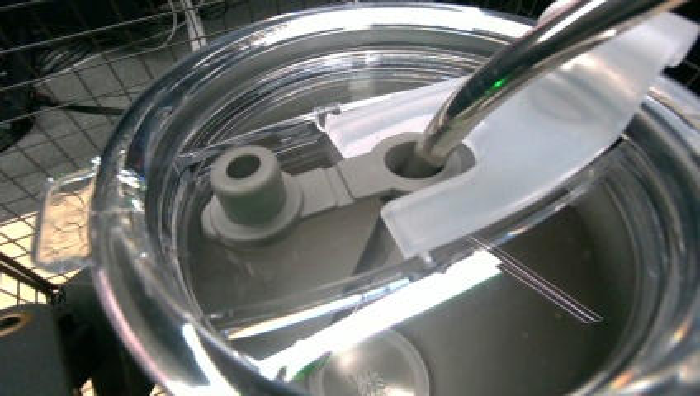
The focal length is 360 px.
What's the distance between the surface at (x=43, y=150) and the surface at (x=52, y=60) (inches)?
~23.7 in.
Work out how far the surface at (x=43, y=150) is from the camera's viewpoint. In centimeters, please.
~122.4 cm.
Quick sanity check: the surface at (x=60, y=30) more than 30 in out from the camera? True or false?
True.
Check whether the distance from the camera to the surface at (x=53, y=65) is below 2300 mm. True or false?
True.
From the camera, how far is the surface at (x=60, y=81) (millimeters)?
~1460 mm.
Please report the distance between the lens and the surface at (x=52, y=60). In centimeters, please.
~155.3 cm.
